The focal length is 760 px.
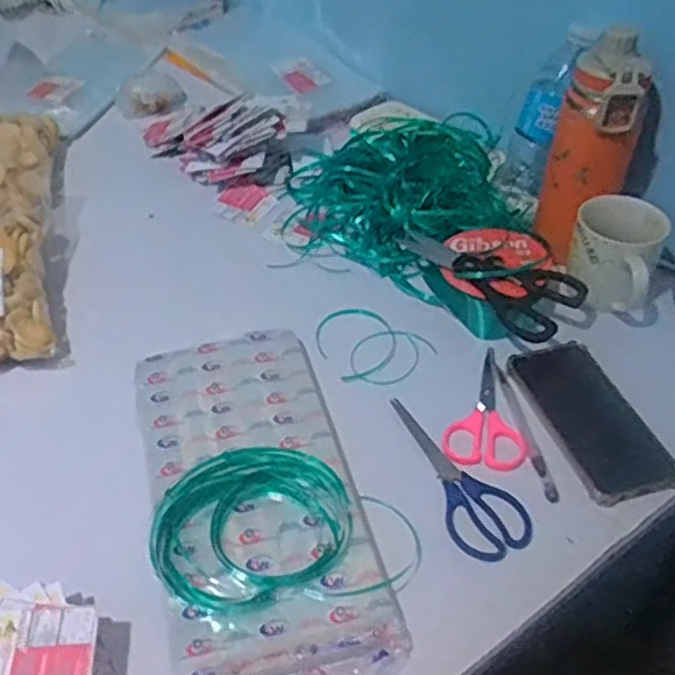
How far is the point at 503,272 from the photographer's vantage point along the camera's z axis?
29.61 inches

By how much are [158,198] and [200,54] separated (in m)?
0.370

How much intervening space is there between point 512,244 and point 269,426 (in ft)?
1.073

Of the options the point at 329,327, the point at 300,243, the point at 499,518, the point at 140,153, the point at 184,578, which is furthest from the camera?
the point at 140,153

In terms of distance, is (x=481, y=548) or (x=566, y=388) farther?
(x=566, y=388)

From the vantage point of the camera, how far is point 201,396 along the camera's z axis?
67.2 centimetres

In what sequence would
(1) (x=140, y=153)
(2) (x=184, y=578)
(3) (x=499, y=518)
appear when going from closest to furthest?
(2) (x=184, y=578)
(3) (x=499, y=518)
(1) (x=140, y=153)

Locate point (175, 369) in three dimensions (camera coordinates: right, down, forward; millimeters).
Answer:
(-149, 30, 696)

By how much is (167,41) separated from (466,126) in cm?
56.2

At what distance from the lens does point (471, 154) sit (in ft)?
3.028

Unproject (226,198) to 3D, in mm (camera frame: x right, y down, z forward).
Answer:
(-137, -171, 943)

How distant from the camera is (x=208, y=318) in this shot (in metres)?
0.774

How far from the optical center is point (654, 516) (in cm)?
61.1

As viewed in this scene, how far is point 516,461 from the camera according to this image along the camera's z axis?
64.1 cm

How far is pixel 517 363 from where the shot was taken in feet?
2.348

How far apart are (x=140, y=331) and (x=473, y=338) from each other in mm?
333

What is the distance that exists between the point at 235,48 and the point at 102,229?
409mm

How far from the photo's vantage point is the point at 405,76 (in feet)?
3.644

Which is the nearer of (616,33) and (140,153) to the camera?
(616,33)

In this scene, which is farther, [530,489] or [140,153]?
[140,153]

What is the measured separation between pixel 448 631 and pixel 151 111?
2.696 feet

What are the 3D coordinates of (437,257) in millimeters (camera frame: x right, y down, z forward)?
(101, -81, 786)

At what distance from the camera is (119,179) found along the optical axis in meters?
0.971
